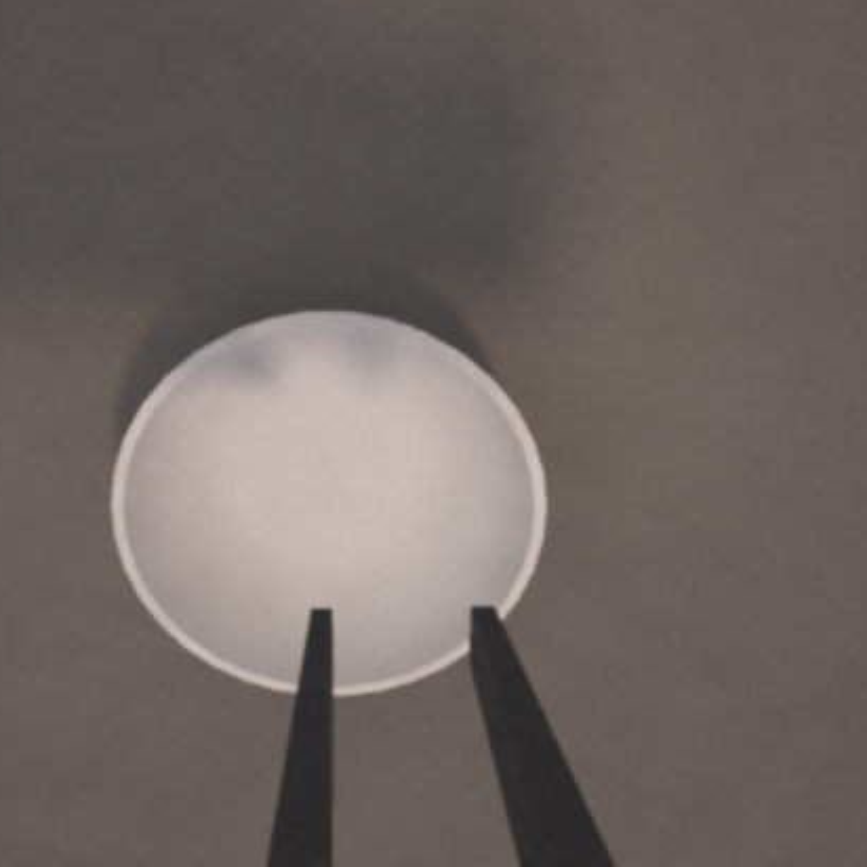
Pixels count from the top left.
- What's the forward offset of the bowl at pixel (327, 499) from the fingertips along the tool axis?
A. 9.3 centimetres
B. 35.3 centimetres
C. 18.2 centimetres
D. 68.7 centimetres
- A
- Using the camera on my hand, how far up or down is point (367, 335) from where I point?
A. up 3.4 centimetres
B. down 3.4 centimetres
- A
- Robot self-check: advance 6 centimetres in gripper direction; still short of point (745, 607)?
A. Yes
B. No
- A
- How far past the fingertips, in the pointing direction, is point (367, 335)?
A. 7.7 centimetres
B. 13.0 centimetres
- A
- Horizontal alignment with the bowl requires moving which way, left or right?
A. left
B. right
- A
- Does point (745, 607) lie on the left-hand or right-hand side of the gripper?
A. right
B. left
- A
